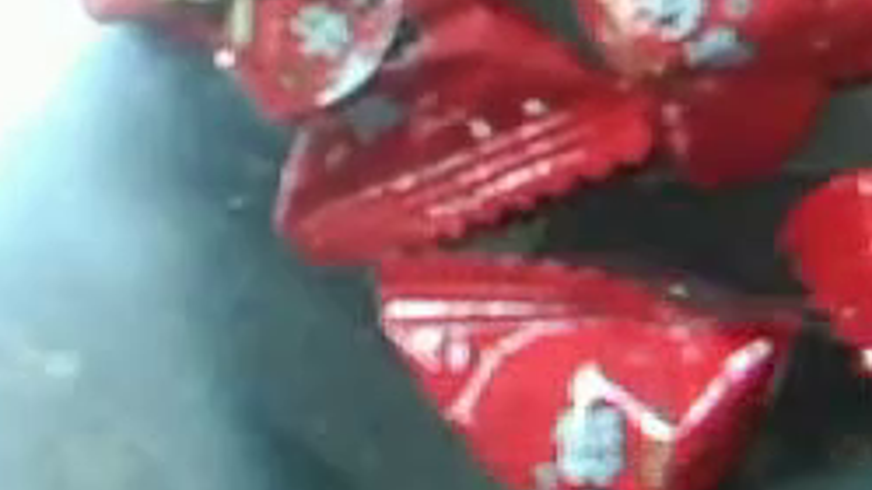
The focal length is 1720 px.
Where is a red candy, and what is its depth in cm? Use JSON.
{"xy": [611, 397], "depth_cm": 10.4}
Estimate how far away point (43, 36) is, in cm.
13.9
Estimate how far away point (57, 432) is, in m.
0.138
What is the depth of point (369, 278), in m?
0.136
